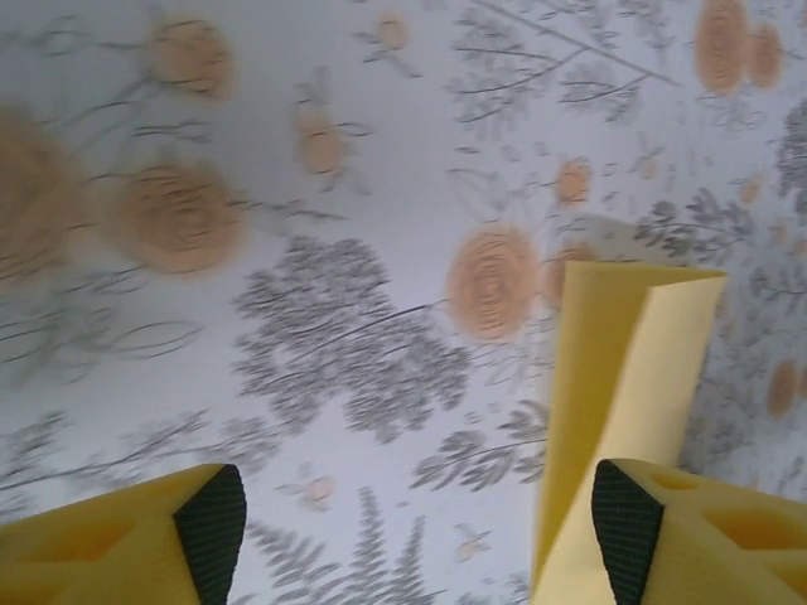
The remaining forward travel before the fingers are even with the folded paper at (621, 366) is 9.0 centimeters.
The off-center distance of the folded paper at (621, 366) from the gripper centerline is 8.0 centimeters right.
